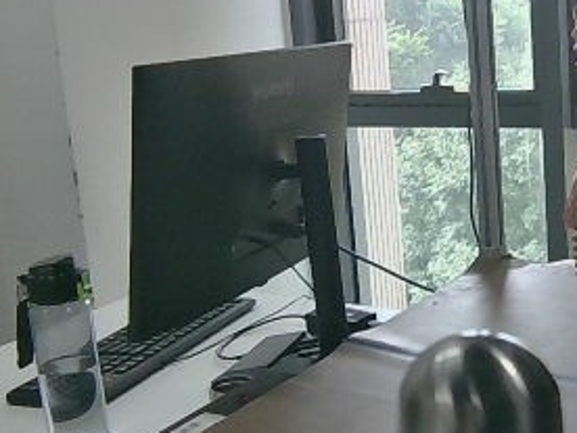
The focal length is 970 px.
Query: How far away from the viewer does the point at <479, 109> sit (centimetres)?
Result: 142 centimetres
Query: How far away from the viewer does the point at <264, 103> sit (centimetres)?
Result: 129 centimetres
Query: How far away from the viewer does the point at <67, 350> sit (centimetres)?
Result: 117 centimetres
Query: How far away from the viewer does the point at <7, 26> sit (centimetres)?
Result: 245 centimetres
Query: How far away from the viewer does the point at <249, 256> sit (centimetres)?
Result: 130 centimetres
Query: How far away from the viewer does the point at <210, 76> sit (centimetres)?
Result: 117 centimetres
